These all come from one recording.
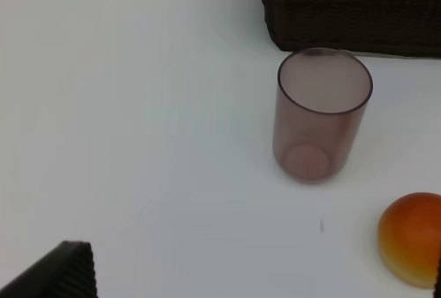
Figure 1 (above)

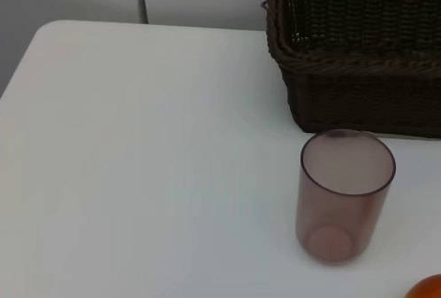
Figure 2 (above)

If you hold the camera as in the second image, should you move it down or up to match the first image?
Down
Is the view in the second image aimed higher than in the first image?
Yes
